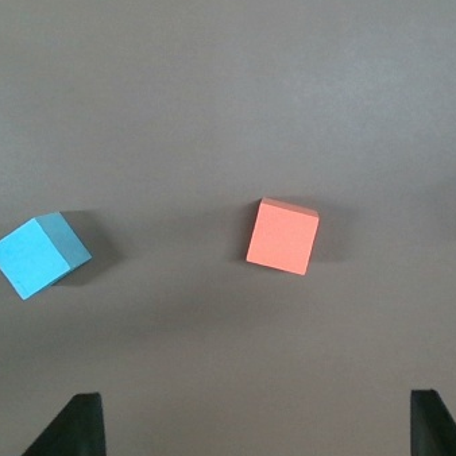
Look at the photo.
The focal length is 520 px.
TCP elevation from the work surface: 402 mm.
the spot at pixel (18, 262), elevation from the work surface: 63 mm.
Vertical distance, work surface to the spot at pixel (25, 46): 0 mm.
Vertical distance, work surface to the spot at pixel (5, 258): 63 mm.
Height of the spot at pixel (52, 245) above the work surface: 64 mm.
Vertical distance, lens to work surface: 558 mm.
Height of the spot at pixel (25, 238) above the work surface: 63 mm.
